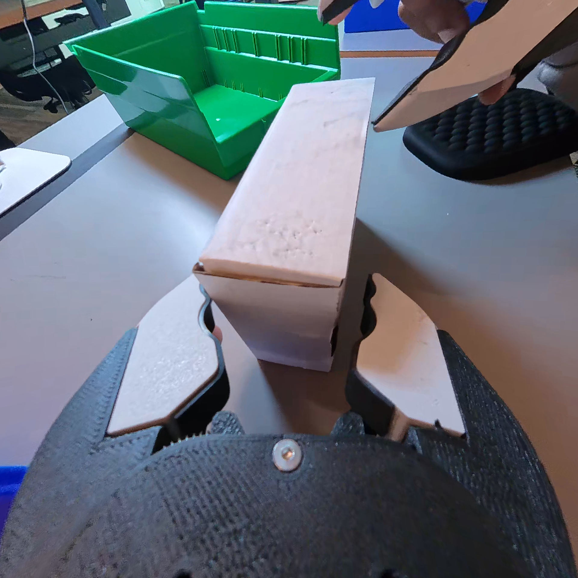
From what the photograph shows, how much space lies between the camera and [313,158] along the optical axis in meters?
0.108

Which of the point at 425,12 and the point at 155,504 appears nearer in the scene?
the point at 155,504

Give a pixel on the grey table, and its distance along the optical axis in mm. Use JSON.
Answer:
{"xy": [125, 250], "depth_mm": 245}

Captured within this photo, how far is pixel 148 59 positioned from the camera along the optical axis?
377 mm

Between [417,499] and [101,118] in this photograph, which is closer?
[417,499]

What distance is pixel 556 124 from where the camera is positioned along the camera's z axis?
9.83 inches

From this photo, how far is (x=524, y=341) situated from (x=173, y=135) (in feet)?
1.289

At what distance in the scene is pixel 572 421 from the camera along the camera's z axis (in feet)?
0.444

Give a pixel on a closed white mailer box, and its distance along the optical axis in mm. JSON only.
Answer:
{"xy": [297, 187], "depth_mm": 99}

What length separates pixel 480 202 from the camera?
231 millimetres

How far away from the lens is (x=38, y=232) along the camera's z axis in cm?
27.3

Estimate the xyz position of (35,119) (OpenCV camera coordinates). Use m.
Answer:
(-2.416, -1.622, 2.315)

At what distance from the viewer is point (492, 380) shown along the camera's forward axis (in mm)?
150

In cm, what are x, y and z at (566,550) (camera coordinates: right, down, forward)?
(4.7, 4.4, 4.1)

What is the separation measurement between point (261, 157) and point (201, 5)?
368.2 cm

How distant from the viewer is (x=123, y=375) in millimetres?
70

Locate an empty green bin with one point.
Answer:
(194, 94)

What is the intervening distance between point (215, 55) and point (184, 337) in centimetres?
54.3

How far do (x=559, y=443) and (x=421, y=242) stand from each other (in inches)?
5.97

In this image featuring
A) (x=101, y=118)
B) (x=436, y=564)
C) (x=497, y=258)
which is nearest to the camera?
(x=436, y=564)
